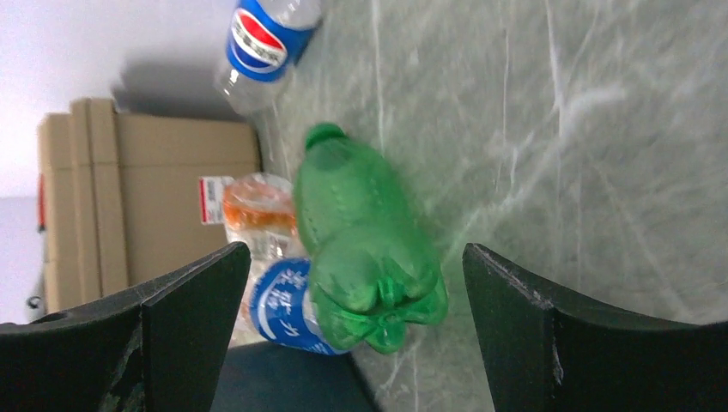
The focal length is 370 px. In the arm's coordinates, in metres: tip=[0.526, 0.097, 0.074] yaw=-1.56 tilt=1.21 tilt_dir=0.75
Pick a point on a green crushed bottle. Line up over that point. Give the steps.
Green crushed bottle: at (375, 276)
Going straight down, the gripper lands at: (365, 249)
Offset right in the picture ≈ 0.008 m
Offset up in the picture ≈ -0.009 m
Picture right, in the arm's axes = (cos(yaw), sin(yaw)) = (cos(-1.56), sin(-1.56)) = (0.011, -1.000)
Picture up, in the arm's axes = (-sin(yaw), cos(yaw)) = (1.000, 0.011)
Move = offset right * picture right + offset up * picture up = 0.008 * (0.011, -1.000) + (-0.009) * (1.000, 0.011) = (-0.009, -0.008) m
Target = tip + move = (0.526, 0.097) + (-0.009, -0.008) = (0.517, 0.089) m
Length of the move = sqrt((-0.009)^2 + (-0.008)^2) = 0.012 m
Lined up already (within 0.02 m)? 0.012 < 0.02, so yes
